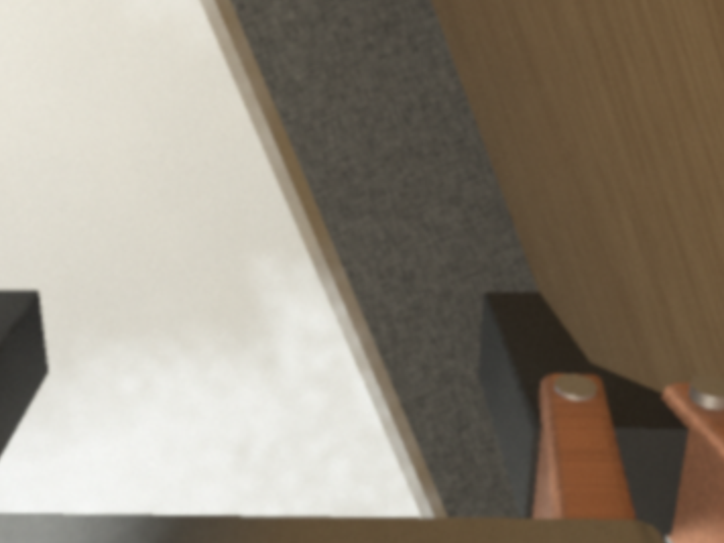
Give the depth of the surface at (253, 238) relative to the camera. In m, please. 0.149
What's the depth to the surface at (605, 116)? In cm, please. 41.7
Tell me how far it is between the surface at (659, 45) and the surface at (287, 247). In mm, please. 210
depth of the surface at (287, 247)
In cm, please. 14.9
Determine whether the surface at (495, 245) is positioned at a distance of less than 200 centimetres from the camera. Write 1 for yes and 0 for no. 1
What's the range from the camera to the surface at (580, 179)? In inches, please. 20.8
